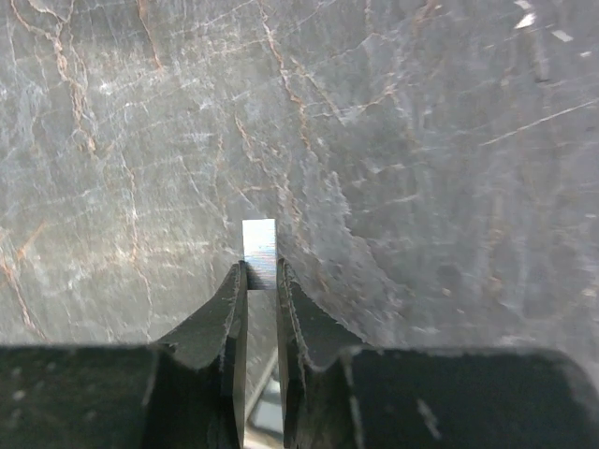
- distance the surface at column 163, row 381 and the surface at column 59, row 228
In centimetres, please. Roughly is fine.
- The distance is about 17 cm.
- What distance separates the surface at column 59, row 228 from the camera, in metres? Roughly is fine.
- 0.17 m from the camera.
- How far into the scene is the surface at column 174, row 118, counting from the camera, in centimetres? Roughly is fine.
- 17 cm.
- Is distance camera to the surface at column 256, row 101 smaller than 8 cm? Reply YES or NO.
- NO
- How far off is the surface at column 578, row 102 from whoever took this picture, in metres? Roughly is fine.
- Roughly 0.19 m from the viewpoint.
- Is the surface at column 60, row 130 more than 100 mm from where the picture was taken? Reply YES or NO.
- YES
